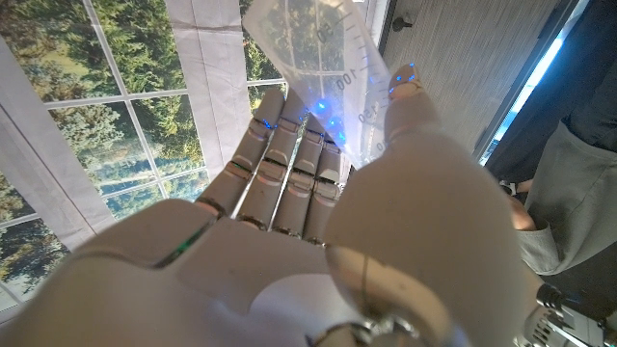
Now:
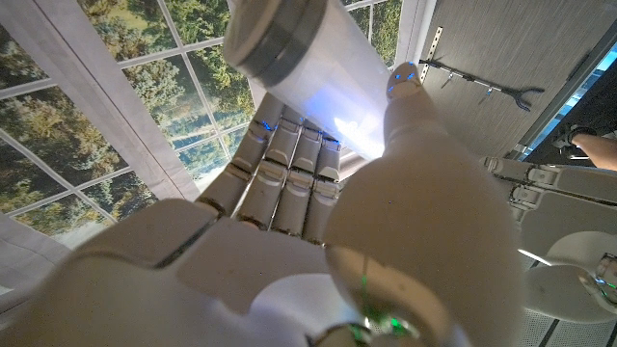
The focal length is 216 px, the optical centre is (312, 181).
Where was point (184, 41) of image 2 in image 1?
[130, 90]
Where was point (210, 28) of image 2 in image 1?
[160, 81]
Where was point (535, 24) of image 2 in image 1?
[448, 105]
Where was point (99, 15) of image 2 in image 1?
[31, 58]
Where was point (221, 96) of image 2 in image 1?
[165, 143]
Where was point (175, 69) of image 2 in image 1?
[115, 115]
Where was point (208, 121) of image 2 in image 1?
[148, 167]
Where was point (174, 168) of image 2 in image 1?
[99, 215]
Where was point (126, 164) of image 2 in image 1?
[32, 210]
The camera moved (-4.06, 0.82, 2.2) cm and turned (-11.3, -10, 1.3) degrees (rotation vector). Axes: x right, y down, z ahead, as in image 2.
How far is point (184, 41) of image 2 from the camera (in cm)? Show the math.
Match in image 1: (130, 90)
Lens distortion: small, but non-square pixels can throw off triangulation
Estimated depth ≈ 43.5 cm
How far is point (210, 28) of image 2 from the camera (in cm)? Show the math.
Match in image 1: (160, 81)
Lens distortion: small, but non-square pixels can throw off triangulation
Estimated depth ≈ 44.4 cm
